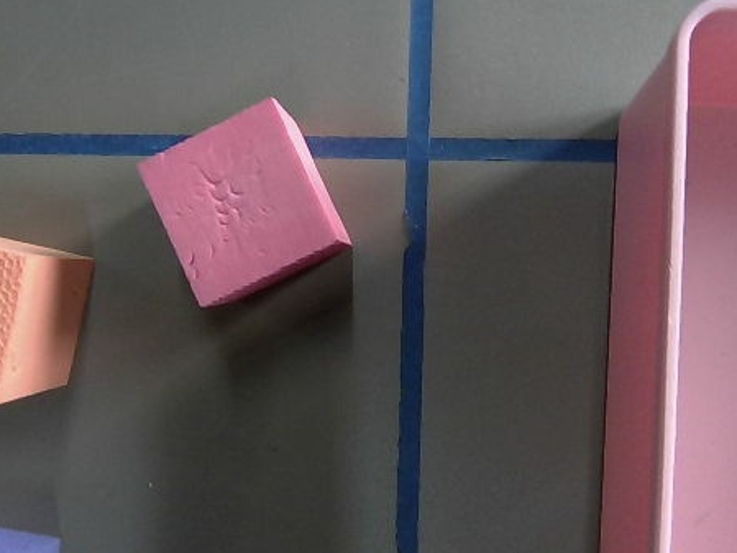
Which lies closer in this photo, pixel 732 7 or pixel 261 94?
pixel 732 7

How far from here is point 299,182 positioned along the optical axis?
289mm

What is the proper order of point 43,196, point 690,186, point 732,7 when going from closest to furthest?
point 732,7, point 690,186, point 43,196

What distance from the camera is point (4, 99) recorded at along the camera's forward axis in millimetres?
356

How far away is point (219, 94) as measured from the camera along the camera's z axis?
349 mm

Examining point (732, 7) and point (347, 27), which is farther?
point (347, 27)

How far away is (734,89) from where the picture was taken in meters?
0.309

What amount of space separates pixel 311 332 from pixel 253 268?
0.217ft

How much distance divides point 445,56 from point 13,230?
21.8 centimetres

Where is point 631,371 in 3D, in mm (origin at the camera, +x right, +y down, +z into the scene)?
(99, 36, 291)

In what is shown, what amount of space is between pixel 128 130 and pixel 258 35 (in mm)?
75

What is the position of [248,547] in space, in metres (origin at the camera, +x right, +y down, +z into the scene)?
(-0.055, 0.124, 0.351)

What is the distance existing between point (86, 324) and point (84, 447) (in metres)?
0.058

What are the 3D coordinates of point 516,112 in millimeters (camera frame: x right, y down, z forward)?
(66, -74, 340)

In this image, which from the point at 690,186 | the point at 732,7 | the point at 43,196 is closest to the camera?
the point at 732,7

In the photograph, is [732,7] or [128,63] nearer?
[732,7]

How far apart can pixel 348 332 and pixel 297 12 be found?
14.9 cm

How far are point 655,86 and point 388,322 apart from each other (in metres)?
0.149

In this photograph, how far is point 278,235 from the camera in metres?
0.290

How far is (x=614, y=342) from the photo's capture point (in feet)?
1.059

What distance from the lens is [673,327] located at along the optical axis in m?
0.236

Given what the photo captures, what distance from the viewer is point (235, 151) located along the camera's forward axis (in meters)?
0.290

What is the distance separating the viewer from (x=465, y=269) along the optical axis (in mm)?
343
